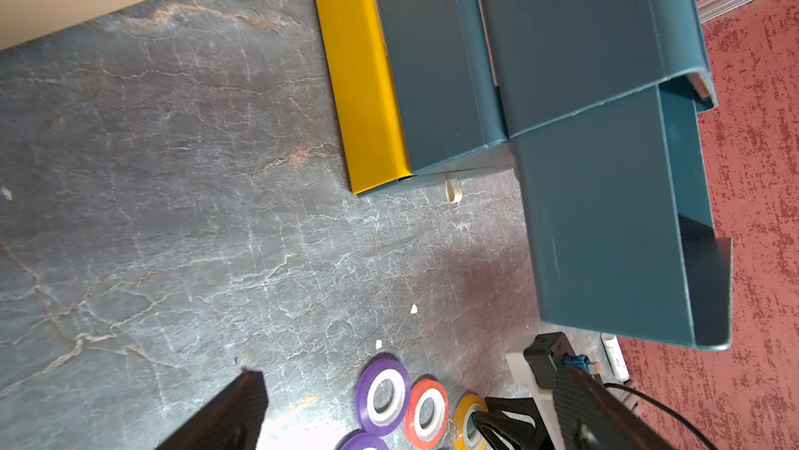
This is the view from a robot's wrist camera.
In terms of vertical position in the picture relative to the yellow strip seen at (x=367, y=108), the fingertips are further down.
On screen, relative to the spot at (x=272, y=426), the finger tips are higher.
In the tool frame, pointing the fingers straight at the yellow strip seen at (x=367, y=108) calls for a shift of 32 mm to the left and 48 mm up.
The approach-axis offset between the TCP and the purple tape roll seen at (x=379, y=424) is 86 mm.
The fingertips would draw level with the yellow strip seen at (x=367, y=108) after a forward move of 173 mm.
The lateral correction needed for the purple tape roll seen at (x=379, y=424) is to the left.
